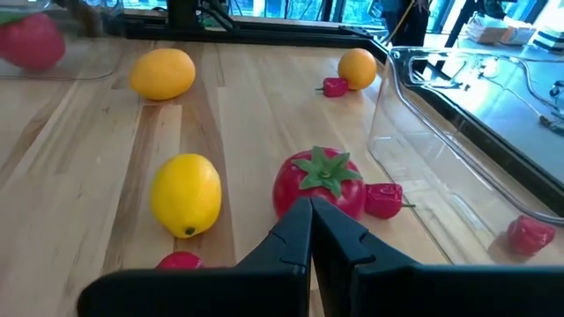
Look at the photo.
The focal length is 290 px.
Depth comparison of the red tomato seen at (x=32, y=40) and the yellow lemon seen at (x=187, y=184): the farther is the red tomato.
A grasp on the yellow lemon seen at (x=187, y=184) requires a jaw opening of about 49mm.
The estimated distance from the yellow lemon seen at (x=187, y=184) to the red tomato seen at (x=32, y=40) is 304mm.
